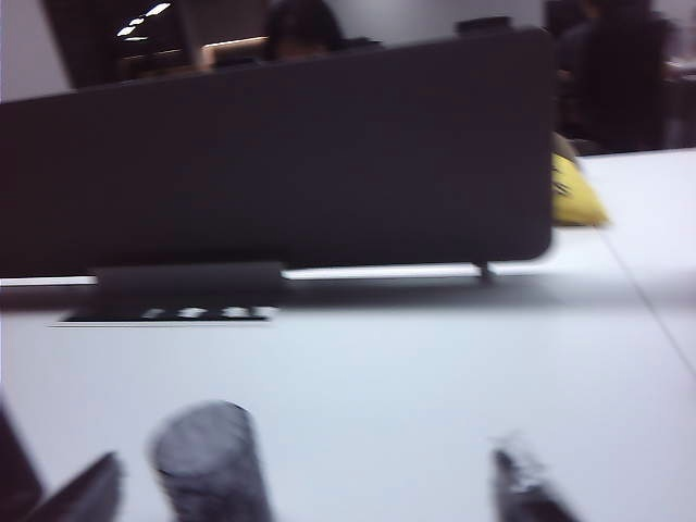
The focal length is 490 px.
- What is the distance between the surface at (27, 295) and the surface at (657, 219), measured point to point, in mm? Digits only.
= 1191
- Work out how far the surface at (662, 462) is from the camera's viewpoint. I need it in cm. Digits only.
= 41.5
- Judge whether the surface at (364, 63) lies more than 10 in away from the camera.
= yep
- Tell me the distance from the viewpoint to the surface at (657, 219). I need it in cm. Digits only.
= 91.9
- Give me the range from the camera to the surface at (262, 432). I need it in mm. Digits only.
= 512
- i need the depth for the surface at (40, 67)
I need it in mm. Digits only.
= 3291
